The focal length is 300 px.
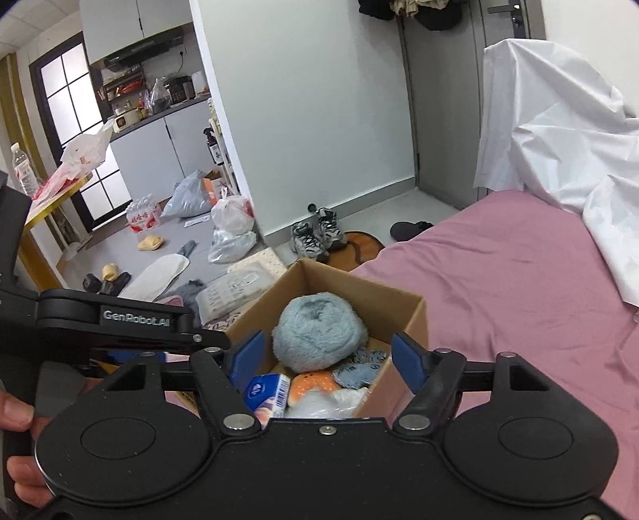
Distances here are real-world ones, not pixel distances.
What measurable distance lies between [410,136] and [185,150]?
5.469ft

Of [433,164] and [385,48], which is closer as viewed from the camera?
[385,48]

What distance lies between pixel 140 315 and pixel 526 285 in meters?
0.43

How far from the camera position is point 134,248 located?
1.77 meters

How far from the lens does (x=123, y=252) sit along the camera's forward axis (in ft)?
5.85

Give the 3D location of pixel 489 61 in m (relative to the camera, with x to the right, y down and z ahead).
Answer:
(0.408, -0.487, 0.519)

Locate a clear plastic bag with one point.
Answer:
(325, 402)

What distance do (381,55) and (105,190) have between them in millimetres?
2601

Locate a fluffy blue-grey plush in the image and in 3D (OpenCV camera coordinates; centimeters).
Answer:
[315,336], at (-0.4, 7.2, 27.6)

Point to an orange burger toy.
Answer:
[313, 383]

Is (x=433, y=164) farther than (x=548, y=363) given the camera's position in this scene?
Yes

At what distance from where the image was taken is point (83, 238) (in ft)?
7.30

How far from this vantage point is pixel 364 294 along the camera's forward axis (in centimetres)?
30.2

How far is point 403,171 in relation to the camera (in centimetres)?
156.3

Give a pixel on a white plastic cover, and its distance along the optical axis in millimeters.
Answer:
[559, 132], 457 millimeters

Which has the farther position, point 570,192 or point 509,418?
point 570,192

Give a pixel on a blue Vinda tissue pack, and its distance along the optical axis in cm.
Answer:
(267,390), 27.1 cm

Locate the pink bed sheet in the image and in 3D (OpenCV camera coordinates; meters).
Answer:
[519,288], at (0.269, 0.038, 0.336)

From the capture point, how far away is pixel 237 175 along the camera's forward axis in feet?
4.42

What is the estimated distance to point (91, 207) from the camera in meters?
2.26

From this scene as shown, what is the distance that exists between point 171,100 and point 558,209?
252.5 cm

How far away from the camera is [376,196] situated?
1545 millimetres

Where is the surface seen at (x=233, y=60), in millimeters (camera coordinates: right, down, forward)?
(-343, -787, 954)
